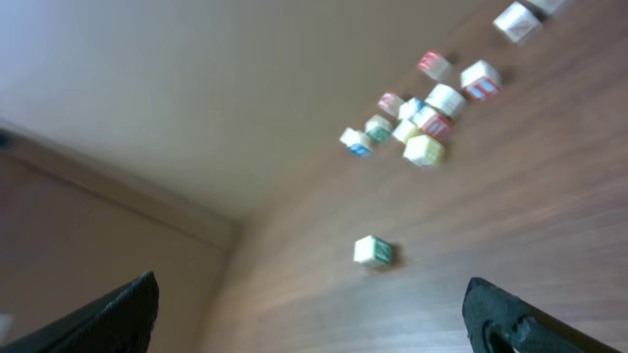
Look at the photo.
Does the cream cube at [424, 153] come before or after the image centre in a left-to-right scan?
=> After.
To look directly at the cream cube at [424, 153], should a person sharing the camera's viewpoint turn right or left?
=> Right.
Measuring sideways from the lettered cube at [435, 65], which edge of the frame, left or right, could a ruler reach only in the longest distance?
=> Left.
